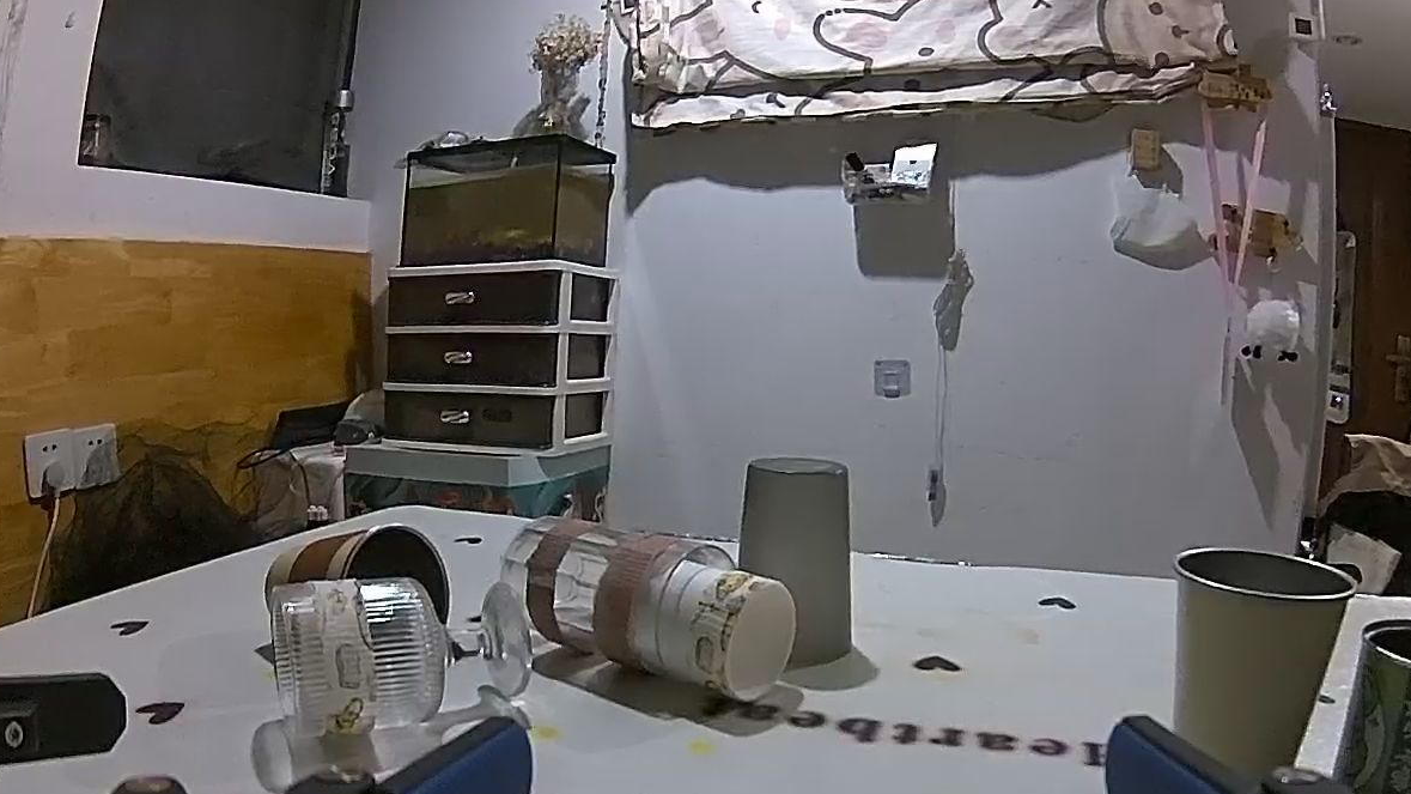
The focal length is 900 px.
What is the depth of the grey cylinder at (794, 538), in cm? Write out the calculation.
Actual size ≈ 12.3 cm
Edge pixels: (793, 457), (796, 666)
Size in the image = sqrt((796 - 793)^2 + (666 - 457)^2) = 209 px
Depth = focal length * actual size / size in the image = 900 * 12.3 / 209 = 53.0 cm
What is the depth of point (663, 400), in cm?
146.9
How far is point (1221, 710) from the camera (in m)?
0.344
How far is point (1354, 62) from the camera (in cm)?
222.5
